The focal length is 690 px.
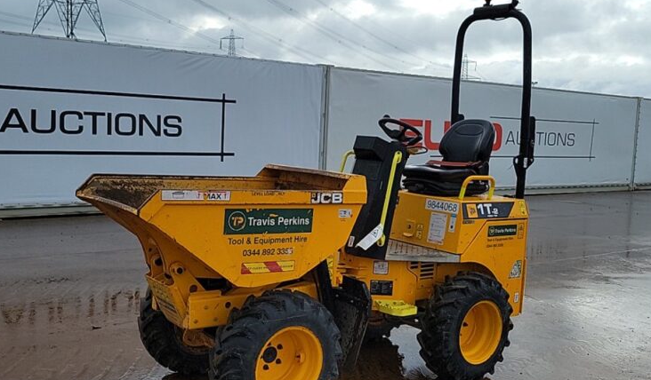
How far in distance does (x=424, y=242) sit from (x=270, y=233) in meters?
1.57

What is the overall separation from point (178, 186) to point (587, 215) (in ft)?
38.0

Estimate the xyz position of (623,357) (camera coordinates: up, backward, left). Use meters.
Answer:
(-1.30, -5.39, -2.31)

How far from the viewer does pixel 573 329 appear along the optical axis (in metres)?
6.07

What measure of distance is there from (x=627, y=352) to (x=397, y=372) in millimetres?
1998

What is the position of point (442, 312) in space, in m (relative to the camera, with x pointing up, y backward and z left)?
(-0.79, -4.49, -0.76)

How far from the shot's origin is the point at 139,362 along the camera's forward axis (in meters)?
4.82

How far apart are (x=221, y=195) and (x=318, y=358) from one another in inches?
43.2

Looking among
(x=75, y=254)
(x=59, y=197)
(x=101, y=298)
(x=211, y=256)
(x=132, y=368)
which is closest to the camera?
(x=211, y=256)

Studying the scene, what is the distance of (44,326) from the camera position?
5.51 meters

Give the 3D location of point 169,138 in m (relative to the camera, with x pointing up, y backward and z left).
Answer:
(0.87, -11.58, 2.62)

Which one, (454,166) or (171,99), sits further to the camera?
(171,99)

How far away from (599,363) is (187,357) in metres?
3.06

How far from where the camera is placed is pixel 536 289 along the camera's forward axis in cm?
751

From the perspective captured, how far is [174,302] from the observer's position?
3822mm

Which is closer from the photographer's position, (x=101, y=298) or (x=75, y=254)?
(x=101, y=298)

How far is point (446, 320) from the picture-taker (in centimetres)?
445

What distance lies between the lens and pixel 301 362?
3911 mm

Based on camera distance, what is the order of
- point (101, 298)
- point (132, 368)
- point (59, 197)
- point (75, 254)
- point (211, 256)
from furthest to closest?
point (59, 197) > point (75, 254) > point (101, 298) > point (132, 368) > point (211, 256)

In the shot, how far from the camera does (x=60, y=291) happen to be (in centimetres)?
659

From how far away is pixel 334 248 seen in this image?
13.1ft

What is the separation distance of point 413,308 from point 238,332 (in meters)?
1.43

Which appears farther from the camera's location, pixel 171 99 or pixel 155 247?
pixel 171 99
